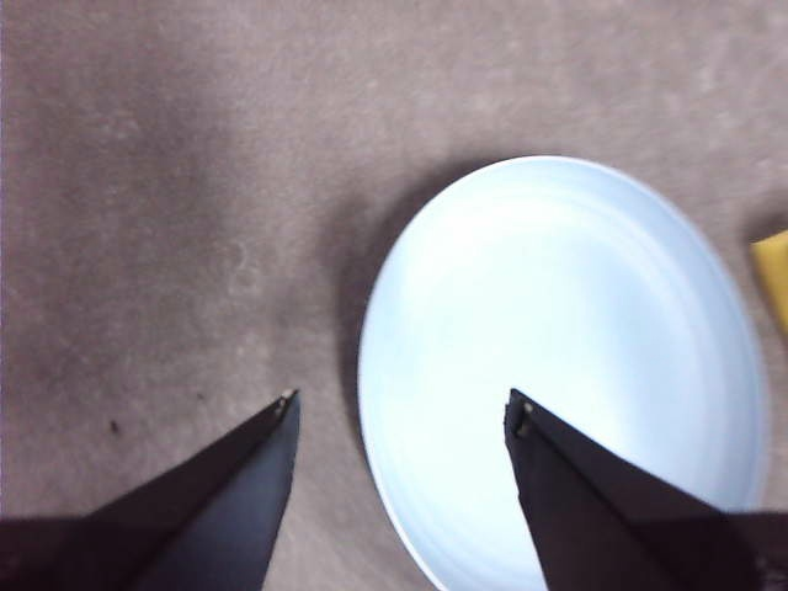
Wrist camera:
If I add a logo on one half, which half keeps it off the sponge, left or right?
left
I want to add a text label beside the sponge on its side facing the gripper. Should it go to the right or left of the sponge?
left
